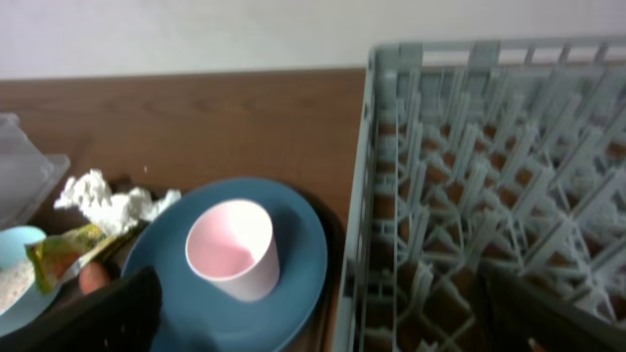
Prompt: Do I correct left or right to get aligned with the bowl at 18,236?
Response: left

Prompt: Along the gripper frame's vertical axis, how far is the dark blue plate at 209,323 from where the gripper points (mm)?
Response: 190 down

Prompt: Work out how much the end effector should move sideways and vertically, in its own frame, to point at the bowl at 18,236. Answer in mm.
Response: 340 to the left / 145 down

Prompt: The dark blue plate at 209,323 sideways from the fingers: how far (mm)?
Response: 99 to the left

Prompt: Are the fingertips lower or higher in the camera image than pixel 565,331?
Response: higher

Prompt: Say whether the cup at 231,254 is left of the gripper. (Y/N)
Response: Y

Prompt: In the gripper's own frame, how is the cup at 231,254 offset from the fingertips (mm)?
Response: 80 to the left / 134 down / 184 forward

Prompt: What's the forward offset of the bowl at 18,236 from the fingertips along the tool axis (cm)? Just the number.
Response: 22.8

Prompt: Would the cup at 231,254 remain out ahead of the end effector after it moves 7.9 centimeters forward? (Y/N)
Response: Y

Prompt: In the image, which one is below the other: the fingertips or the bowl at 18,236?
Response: the fingertips

